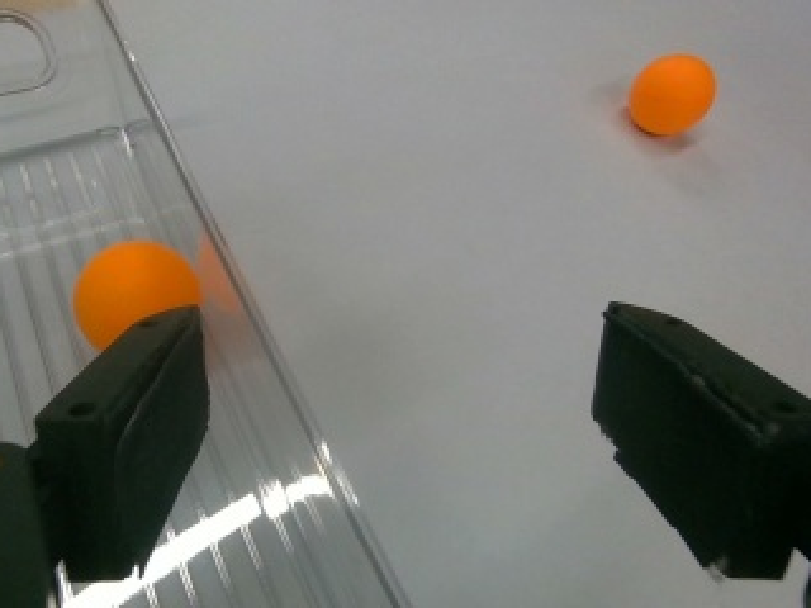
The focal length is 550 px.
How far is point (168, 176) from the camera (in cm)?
24.3
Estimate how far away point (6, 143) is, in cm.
24.1
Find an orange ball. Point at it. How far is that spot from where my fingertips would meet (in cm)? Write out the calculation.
Where the fingertips would meet: pixel (394, 340), depth: about 11.4 cm
Orange ball: pixel (672, 89), depth: about 27.4 cm
Forward = object depth - fingertip depth = 27.4 - 11.4 = 16.0 cm
Right of the fingertips: about 15.4 cm
Down from the fingertips: about -11.5 cm
Distance = sqrt(forward^2 + right^2 + down^2) = sqrt(16.0^2 + 15.4^2 + (-11.5)^2) = 25.0 cm
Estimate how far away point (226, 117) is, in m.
0.267
